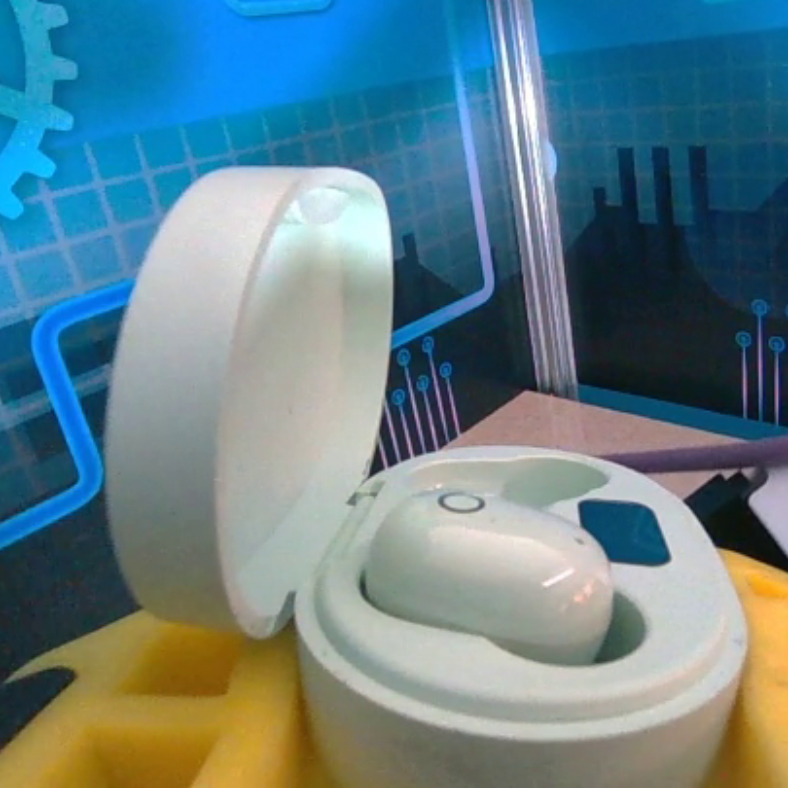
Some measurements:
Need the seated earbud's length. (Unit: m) It's 0.023 m long.
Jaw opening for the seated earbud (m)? Looks like 0.013 m.
